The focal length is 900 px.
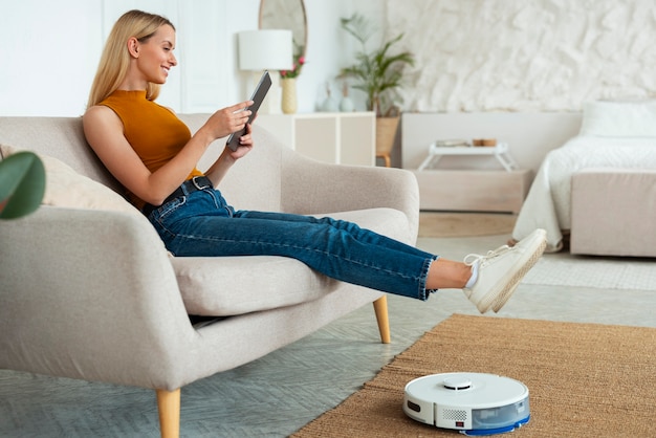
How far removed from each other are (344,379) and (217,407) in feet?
1.32

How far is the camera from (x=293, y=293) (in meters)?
2.14

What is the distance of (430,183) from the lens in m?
6.70

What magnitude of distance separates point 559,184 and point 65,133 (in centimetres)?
313

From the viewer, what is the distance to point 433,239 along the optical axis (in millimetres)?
5340

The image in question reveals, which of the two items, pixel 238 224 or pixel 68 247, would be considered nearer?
pixel 68 247

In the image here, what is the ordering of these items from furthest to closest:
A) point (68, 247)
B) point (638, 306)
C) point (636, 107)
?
point (636, 107), point (638, 306), point (68, 247)

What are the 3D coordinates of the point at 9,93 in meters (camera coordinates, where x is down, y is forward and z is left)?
(-0.53, 3.78, 1.34)

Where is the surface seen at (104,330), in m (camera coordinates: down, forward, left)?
(0.23, 1.84, 0.46)

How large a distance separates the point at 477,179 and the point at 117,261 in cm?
500

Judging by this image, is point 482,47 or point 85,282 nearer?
point 85,282

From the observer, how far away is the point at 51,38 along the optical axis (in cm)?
402

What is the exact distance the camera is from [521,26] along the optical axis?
696 centimetres

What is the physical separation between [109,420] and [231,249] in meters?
0.52

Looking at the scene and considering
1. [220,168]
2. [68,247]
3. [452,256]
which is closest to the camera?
[68,247]

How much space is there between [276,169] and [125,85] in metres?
0.81

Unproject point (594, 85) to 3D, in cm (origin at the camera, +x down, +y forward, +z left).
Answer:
(-101, 680, -202)

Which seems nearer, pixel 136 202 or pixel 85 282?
pixel 85 282

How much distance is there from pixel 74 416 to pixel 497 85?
215 inches

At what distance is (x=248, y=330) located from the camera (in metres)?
2.04

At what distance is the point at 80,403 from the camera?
2354 mm

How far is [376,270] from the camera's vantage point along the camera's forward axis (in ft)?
6.94

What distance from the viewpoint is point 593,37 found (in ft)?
22.3
